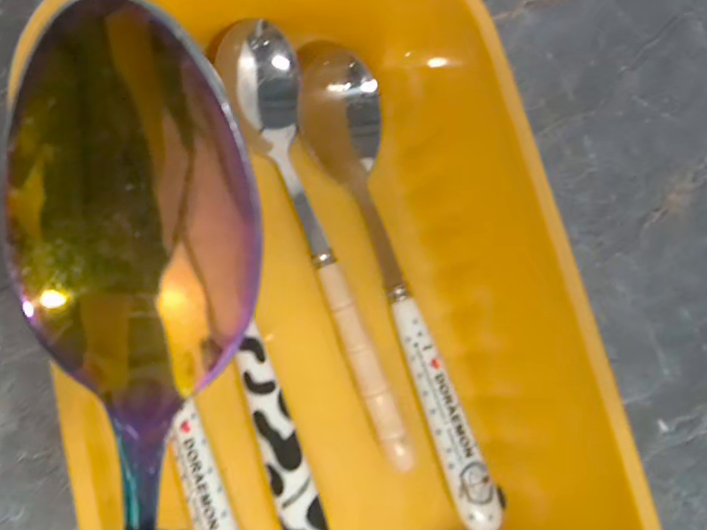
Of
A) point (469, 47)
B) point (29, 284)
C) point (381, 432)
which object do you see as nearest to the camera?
point (29, 284)

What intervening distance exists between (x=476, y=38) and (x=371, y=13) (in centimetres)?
4.0

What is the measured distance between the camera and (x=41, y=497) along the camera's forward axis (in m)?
0.224

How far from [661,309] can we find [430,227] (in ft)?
0.372

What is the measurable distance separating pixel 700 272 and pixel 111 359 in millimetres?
318

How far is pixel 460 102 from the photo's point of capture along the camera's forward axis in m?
0.257

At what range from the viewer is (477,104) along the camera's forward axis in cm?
25.1

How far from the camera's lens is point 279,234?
27.0 centimetres

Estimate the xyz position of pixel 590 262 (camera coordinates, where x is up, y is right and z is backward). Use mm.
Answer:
(4, 94, -331)

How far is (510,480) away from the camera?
0.929 feet

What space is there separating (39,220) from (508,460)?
23.4 cm

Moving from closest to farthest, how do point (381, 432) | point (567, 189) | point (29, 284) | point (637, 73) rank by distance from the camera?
point (29, 284) → point (381, 432) → point (567, 189) → point (637, 73)

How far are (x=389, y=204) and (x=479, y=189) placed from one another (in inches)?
1.58

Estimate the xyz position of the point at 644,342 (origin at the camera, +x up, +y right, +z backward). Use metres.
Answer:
(-0.028, 0.113, -0.335)

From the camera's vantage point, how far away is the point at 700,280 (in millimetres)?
351

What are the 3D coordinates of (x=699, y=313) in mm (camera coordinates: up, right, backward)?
(-16, 138, -348)

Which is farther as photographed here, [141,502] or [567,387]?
[567,387]

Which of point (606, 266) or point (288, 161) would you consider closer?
point (288, 161)

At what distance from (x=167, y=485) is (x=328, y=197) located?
0.122m

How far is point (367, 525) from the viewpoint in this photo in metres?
0.270

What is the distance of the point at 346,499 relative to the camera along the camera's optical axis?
0.268m

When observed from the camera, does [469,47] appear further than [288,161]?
No

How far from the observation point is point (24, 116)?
7.3cm
